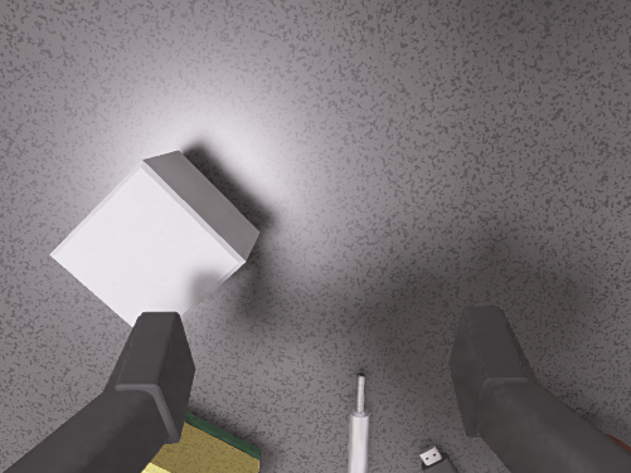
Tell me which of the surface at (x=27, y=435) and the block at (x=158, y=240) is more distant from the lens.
The surface at (x=27, y=435).
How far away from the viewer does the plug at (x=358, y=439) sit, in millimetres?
~206 millimetres.
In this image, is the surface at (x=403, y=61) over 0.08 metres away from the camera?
Yep.
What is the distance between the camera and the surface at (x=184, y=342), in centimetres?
~13.1 centimetres.
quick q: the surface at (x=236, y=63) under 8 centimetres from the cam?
Nope.
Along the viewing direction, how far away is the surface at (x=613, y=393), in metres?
~0.210 metres.
